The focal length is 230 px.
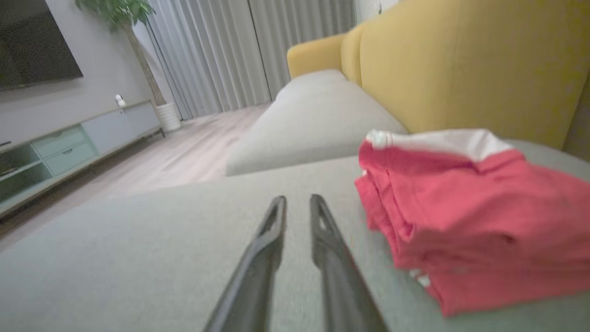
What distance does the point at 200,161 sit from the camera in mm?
1833

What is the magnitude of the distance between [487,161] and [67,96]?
3.290 m

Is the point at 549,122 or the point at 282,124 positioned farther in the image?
the point at 282,124

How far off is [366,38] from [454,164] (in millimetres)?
1236

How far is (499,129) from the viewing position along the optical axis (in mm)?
484

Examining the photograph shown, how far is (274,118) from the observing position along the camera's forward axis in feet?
2.998

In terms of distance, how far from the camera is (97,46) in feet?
8.333

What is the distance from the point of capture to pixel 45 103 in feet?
6.522

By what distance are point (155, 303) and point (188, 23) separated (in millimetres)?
4224

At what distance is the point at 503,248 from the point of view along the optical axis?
0.524 ft

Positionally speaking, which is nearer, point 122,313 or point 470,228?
point 470,228

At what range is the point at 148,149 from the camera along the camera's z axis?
2.612m

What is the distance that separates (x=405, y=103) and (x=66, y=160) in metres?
2.494

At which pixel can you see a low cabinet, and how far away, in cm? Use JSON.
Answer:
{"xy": [78, 139], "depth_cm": 191.2}

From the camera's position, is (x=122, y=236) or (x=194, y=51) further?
(x=194, y=51)

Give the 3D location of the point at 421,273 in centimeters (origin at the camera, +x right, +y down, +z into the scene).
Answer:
(10.5, 7.5, 18.8)

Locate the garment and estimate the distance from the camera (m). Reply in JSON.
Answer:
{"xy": [461, 216], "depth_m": 0.154}

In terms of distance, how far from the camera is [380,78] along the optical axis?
0.951 meters

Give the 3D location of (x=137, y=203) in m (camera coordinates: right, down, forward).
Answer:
(-0.316, 0.039, 0.450)
